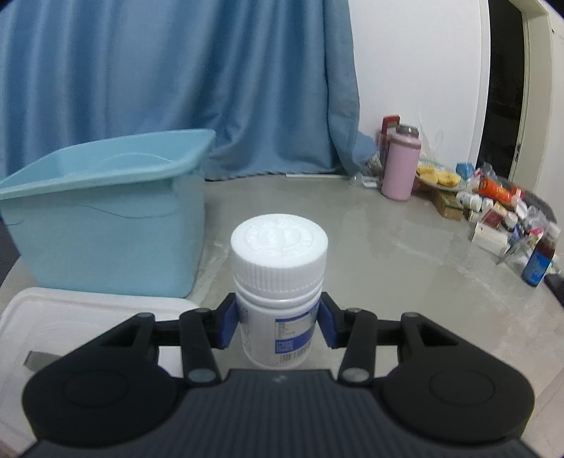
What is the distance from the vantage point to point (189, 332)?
0.079m

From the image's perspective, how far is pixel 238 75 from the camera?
0.578 m

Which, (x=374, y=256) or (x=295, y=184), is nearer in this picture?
(x=374, y=256)

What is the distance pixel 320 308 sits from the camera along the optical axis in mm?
123

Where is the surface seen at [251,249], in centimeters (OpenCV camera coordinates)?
(-1.1, 0.6, 10.7)

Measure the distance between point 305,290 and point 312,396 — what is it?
6.0 centimetres

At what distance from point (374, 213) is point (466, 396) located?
53.9 cm

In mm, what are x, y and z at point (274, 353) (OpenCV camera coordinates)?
(-3, 59, 123)

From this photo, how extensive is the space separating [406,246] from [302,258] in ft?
1.309

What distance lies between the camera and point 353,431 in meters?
0.038

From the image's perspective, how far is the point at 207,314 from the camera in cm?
10.1

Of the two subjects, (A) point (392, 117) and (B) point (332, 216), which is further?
(A) point (392, 117)

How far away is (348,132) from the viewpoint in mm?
649

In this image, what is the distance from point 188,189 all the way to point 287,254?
0.190m

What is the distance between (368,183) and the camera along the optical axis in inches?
26.69

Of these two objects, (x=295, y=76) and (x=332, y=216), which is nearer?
(x=332, y=216)

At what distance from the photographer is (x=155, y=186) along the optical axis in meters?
0.211

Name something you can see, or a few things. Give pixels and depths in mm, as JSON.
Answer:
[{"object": "curtain", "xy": [176, 81], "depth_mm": 515}, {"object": "pink flask", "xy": [402, 162], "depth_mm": 569}, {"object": "blue tub", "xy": [106, 225], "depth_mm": 223}, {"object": "white bottle", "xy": [279, 292], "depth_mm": 104}]
